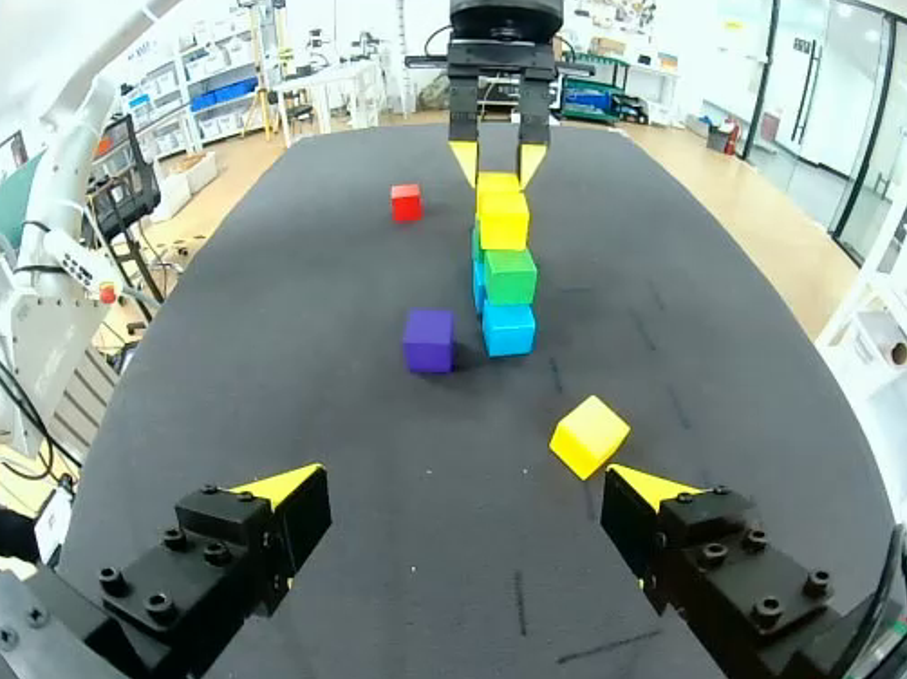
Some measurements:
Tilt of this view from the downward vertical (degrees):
43°
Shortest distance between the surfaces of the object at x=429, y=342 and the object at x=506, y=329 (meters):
0.02 m
